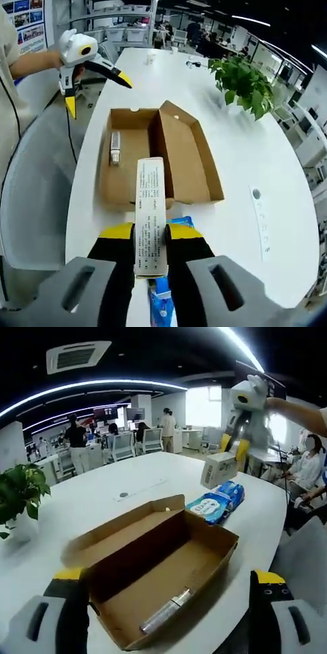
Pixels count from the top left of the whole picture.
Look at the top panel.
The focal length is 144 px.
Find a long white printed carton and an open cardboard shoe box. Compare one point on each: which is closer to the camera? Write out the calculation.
Long white printed carton: pixel (150, 204), depth ≈ 12.5 cm
Open cardboard shoe box: pixel (187, 157), depth ≈ 39.2 cm
Comparison: 12.5 < 39.2
Closer: long white printed carton
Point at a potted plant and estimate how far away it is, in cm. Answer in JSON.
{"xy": [242, 82], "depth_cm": 44.2}
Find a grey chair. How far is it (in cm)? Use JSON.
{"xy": [34, 197], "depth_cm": 25.8}
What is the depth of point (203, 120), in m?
0.57
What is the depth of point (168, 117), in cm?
44.2
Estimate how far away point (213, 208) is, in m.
0.36
